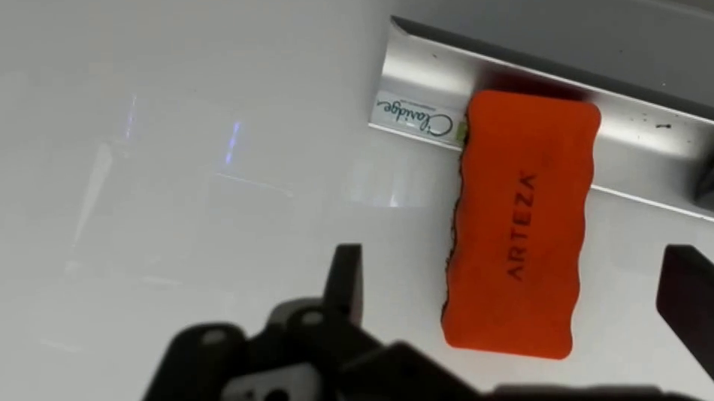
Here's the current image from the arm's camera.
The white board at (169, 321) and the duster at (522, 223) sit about 0.19 meters from each other.
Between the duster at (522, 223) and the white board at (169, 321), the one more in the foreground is the duster.
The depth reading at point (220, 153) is 0.28 meters.
